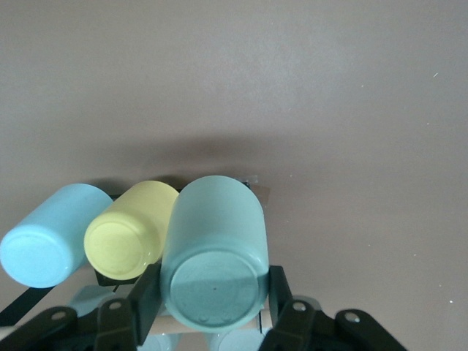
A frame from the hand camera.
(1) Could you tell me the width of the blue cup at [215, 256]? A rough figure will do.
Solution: Approximately 5cm
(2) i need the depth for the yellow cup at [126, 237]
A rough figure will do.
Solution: Approximately 22cm
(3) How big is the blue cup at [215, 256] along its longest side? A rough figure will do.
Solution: Approximately 10cm
